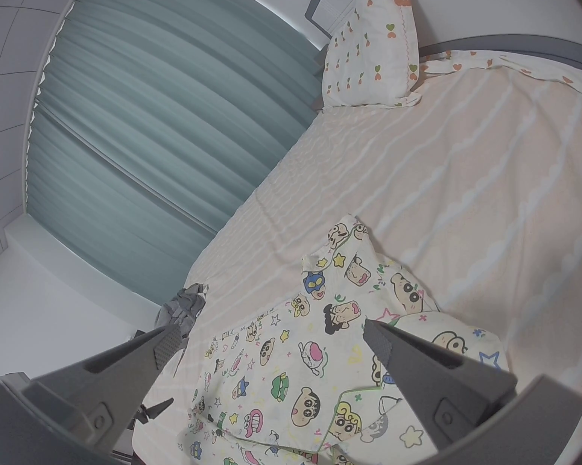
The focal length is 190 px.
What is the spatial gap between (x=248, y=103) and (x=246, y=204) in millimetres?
737

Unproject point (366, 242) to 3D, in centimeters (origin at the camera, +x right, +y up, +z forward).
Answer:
(11.3, -1.5, 28.2)

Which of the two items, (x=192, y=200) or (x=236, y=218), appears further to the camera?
(x=192, y=200)

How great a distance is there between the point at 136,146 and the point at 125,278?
5.599 feet

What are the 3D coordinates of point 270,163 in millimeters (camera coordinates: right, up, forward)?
(-150, 534, 1447)

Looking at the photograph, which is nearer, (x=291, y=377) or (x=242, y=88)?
(x=291, y=377)

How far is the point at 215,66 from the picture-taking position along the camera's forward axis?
102.2cm

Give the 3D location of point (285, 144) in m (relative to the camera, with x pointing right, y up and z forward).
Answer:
(-0.030, 0.657, 1.387)

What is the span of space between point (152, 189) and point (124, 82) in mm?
944

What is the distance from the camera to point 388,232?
28.4cm

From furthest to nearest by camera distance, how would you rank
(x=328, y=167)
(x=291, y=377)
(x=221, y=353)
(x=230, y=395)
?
(x=328, y=167)
(x=221, y=353)
(x=230, y=395)
(x=291, y=377)

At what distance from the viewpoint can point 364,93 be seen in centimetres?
52.5

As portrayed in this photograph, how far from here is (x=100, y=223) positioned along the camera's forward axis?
1.47 meters

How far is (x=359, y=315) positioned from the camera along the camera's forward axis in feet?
0.79

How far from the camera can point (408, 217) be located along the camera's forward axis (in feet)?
0.88

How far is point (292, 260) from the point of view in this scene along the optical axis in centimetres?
45.0

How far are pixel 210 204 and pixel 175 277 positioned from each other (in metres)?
1.03

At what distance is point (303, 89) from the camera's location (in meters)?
1.23

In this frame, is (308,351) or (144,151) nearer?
(308,351)

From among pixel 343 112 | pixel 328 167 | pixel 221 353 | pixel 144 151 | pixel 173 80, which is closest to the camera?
pixel 221 353

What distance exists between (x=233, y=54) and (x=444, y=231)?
1.56m

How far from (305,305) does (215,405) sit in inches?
12.60

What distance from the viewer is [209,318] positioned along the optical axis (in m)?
0.64
